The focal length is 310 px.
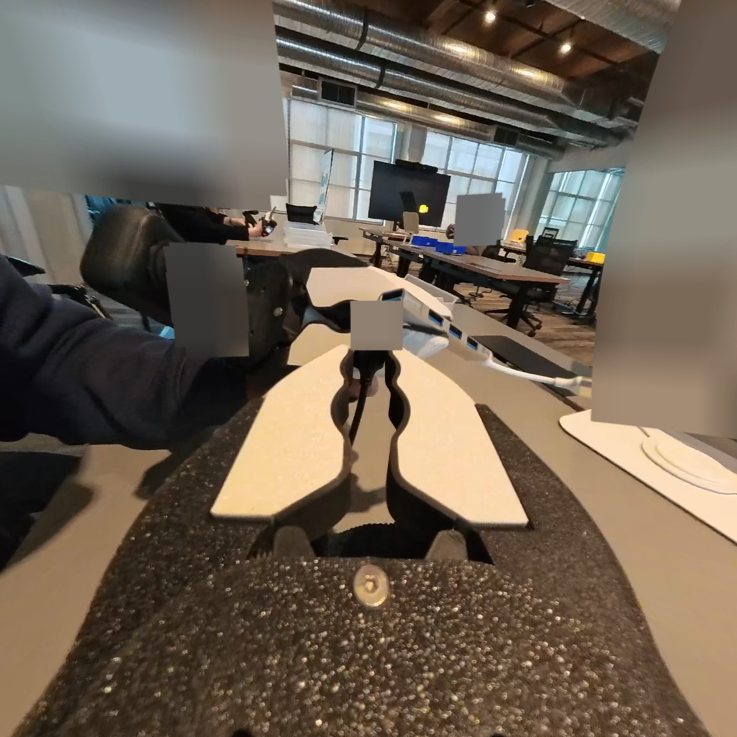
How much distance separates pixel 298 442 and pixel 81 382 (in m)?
0.308

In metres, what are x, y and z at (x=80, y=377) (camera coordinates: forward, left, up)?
(0.276, 0.258, -0.008)

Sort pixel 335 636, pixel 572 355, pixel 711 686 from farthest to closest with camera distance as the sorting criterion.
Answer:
pixel 572 355 → pixel 711 686 → pixel 335 636

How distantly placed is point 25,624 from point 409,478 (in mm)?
244

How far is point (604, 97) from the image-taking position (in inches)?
192.53

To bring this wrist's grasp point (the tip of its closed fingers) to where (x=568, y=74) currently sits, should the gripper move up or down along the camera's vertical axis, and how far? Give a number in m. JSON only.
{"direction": "up", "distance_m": 4.352}

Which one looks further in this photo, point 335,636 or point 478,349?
point 478,349

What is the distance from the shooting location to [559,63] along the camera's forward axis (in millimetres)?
4365

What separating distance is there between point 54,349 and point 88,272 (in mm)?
212

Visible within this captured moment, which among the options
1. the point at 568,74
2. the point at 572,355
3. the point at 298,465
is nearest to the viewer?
the point at 298,465

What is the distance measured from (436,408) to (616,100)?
760.4 cm

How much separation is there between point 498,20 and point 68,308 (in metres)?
5.729

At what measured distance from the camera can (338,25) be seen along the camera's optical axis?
11.778ft

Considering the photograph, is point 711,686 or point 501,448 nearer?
point 501,448

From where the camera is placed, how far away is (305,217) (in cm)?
328.9

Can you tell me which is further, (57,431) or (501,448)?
(57,431)

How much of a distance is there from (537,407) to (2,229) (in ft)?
11.397

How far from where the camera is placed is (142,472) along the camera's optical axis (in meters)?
0.264

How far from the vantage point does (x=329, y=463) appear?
2.95 inches

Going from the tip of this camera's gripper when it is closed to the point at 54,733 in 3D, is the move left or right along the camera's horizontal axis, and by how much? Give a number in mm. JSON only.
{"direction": "left", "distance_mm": 40}

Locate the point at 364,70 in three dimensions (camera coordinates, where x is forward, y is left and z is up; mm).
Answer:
(4402, 63, 4249)

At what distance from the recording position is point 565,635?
45 millimetres

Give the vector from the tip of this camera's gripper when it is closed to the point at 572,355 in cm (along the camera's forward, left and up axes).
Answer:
(283.0, -196.2, 11.6)

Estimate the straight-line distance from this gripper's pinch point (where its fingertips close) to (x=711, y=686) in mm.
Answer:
273

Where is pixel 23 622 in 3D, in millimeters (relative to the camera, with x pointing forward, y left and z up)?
(168, 188, -138)

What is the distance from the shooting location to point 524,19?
354.3 cm

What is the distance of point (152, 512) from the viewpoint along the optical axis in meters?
0.063
